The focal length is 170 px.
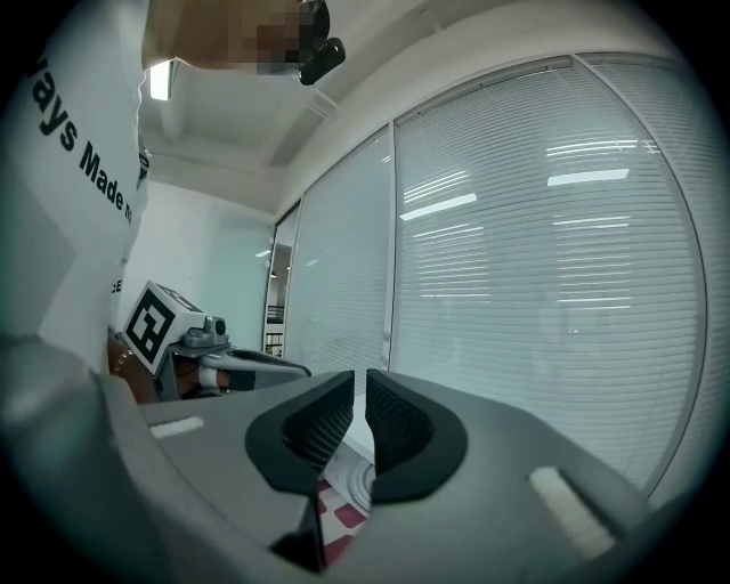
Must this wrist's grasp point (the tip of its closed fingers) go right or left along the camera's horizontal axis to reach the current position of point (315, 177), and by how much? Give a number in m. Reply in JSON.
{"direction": "left", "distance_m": 0.515}

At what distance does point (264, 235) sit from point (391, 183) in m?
2.482

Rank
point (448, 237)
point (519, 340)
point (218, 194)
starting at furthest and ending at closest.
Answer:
point (218, 194) > point (448, 237) > point (519, 340)

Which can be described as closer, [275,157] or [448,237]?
[448,237]

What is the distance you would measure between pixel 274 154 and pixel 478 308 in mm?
3549

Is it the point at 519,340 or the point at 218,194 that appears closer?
the point at 519,340

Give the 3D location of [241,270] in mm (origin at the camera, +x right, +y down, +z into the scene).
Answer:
(-1908, -275, 2301)

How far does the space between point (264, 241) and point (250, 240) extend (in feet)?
0.727

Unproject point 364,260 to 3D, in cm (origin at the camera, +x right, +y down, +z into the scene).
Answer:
(-0.8, -15.6, 94.5)

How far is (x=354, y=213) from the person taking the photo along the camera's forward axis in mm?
1068

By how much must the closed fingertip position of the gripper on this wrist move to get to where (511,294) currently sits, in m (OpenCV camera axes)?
(0.476, -0.033, 0.351)

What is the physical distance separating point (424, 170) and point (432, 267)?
1.682 feet

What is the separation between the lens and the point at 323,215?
53.17 inches

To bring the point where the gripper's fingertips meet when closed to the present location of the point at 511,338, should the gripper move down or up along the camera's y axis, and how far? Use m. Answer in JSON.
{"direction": "down", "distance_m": 0.104}

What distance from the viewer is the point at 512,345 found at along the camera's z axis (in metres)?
0.432

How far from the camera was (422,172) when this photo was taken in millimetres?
749

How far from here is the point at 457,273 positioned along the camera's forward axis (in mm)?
597

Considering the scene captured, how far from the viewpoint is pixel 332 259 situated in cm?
116.5

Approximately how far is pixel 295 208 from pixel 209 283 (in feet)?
5.465

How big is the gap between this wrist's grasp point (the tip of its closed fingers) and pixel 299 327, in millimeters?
1432

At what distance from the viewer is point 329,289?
1.144 metres

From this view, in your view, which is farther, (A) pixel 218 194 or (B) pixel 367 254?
(A) pixel 218 194

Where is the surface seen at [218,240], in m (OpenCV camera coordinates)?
(-2.216, -0.734, 2.076)

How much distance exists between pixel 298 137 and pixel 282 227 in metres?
1.477

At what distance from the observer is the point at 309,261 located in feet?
4.606

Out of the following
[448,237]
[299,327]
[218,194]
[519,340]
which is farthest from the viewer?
[218,194]

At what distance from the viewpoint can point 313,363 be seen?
117.8cm
